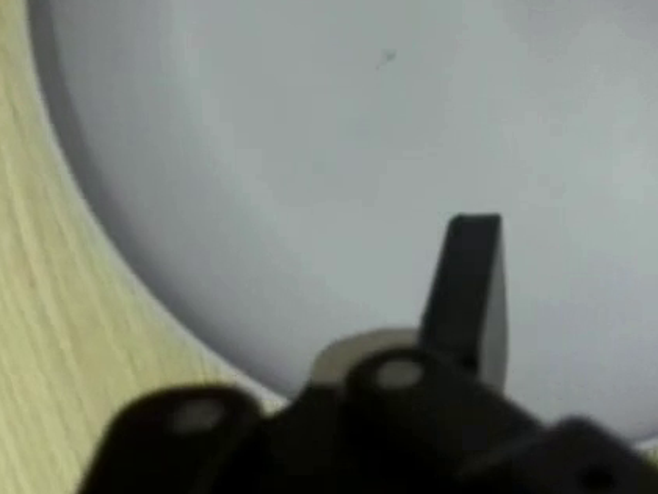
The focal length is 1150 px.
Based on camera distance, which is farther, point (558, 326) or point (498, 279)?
point (558, 326)

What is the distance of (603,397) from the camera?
333 millimetres

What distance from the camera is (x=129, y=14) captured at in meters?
0.325

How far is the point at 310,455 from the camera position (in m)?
0.118

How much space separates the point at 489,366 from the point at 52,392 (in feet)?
0.810

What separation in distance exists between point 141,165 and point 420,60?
82mm

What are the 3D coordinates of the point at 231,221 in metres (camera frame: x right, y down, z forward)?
(-0.026, -0.007, 0.337)

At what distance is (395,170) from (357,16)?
4.4cm

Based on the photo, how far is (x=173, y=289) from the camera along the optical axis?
345mm

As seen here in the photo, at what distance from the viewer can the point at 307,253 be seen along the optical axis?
336mm

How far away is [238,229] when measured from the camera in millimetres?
337

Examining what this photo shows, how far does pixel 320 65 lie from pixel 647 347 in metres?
0.124

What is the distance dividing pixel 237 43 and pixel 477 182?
76mm

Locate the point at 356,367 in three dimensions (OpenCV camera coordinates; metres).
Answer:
(0.003, 0.012, 0.121)

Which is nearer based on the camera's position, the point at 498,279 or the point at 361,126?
the point at 498,279

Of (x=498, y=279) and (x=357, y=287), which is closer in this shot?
(x=498, y=279)

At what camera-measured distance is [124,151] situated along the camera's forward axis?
33.5 cm

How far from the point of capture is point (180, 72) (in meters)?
0.328

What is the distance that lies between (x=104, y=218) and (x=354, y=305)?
0.072 meters

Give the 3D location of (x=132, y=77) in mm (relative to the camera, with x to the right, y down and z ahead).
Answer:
(-52, -46, 329)

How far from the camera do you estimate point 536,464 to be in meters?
0.095
